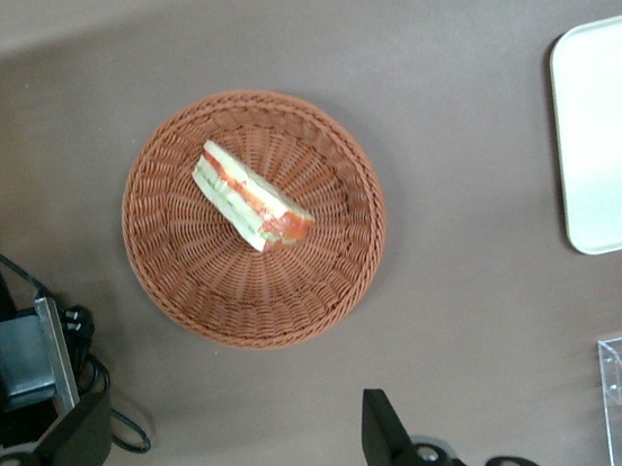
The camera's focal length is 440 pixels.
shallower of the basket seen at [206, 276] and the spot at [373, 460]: the spot at [373, 460]
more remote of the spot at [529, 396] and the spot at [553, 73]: the spot at [529, 396]
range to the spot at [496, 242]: 21.5 inches
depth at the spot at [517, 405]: 23.6 inches
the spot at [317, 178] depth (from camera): 20.0 inches
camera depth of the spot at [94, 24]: 18.9 inches
